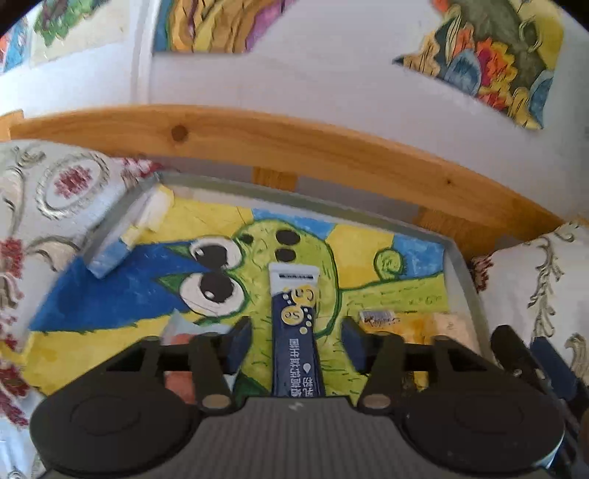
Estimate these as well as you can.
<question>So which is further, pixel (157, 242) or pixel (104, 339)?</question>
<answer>pixel (157, 242)</answer>
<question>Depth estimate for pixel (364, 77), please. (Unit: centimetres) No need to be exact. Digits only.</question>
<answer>26</answer>
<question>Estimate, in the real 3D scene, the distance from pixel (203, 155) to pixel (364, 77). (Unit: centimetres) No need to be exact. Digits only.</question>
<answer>20</answer>
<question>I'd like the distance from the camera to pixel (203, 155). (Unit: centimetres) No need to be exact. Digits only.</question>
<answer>26</answer>
